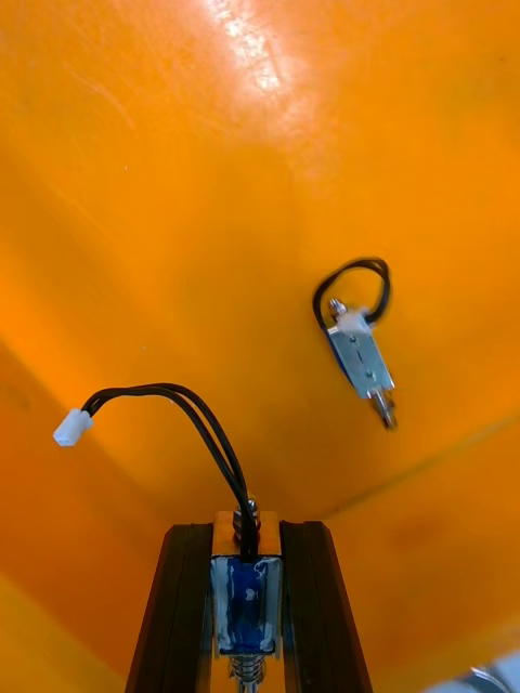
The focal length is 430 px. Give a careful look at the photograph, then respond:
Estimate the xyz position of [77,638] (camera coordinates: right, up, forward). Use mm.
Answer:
(-53, -93, 129)

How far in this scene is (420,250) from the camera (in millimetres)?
153

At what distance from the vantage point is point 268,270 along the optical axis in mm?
155

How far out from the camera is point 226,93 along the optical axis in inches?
5.33

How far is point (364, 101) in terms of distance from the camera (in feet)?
0.447

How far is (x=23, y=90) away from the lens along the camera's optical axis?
13.4 cm

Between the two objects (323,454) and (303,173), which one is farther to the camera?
(323,454)

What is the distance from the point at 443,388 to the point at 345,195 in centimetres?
8.6

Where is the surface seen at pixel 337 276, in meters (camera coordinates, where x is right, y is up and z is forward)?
(0.032, 0.022, 0.156)

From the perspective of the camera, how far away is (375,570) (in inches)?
6.37

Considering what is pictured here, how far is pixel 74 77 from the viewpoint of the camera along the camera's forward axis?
13.3 centimetres

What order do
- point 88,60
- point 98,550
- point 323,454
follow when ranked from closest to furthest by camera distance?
point 88,60 < point 98,550 < point 323,454

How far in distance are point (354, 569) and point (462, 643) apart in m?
0.046

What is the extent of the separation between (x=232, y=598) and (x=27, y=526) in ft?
0.268

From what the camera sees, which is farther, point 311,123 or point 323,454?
point 323,454

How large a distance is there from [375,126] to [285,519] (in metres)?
0.163

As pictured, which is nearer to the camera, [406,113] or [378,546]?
[406,113]

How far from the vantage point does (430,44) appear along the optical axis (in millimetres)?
131

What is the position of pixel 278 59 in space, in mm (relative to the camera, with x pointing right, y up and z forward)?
(9, 87, 132)

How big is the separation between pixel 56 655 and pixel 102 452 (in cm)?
7.1

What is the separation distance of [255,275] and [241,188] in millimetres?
30

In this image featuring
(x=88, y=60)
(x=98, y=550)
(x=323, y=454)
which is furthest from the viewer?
(x=323, y=454)

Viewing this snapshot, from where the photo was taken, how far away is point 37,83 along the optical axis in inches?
5.27
